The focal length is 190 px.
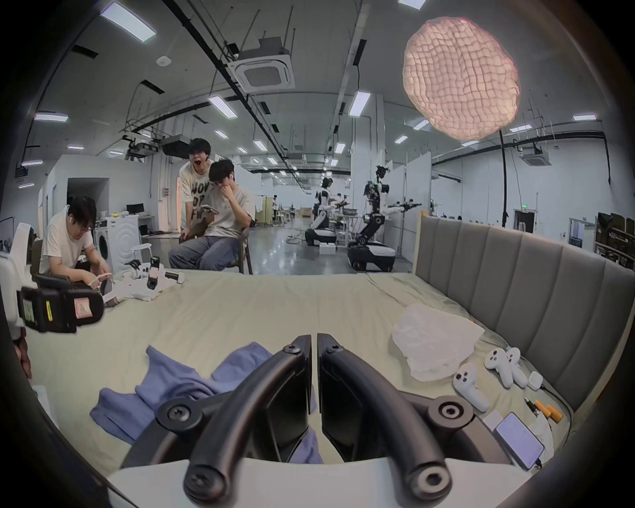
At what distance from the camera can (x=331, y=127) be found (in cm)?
598.2

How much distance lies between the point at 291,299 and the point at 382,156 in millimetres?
3812

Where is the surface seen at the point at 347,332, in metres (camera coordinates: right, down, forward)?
(0.092, 0.236, 0.538)

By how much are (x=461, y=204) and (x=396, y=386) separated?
28.629 feet

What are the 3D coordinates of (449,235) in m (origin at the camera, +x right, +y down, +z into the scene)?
(0.608, -0.089, 0.725)

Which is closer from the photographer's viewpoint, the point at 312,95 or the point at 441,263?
the point at 441,263

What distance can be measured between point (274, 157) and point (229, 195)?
700.7cm

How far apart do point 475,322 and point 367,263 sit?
206.2 centimetres

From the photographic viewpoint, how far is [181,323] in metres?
0.490

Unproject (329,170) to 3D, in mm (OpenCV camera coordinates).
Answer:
(476, -3290, 6853)

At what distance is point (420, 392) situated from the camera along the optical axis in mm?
300

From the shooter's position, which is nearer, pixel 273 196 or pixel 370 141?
pixel 370 141

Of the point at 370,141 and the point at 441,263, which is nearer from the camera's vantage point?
the point at 441,263

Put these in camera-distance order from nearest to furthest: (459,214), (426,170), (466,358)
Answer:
(466,358)
(426,170)
(459,214)

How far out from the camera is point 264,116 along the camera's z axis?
5.848 meters

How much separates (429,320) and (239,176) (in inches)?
314.04

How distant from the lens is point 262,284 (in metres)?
0.876

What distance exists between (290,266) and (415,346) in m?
2.551

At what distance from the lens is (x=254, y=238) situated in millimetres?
4946

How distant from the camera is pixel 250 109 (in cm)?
384.6

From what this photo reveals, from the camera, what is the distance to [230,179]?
54.76 inches

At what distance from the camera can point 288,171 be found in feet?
23.426

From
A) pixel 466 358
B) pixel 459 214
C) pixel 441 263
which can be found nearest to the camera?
pixel 466 358
